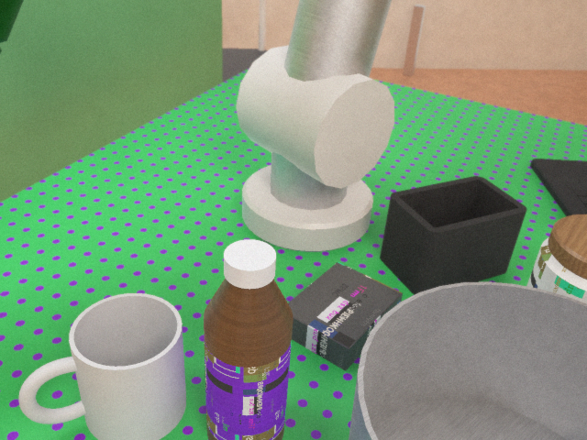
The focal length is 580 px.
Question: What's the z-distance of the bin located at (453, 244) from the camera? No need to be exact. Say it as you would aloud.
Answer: five hundred thirty millimetres

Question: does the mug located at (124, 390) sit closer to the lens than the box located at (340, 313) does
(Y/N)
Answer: Y

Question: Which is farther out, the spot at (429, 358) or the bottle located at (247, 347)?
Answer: the spot at (429, 358)

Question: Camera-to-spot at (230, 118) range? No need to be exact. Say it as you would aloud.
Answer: eight hundred seventy-five millimetres

